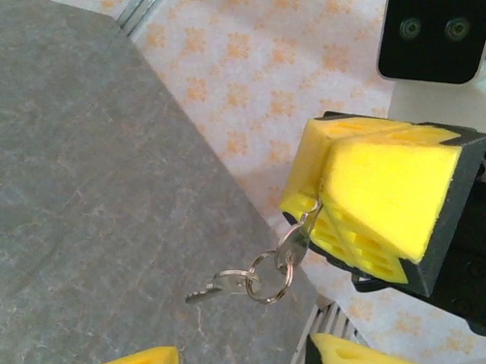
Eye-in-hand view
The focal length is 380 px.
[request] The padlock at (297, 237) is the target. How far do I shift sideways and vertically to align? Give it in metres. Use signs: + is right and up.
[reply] [0.015, 0.021]
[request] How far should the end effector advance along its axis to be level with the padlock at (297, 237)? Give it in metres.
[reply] 0.020
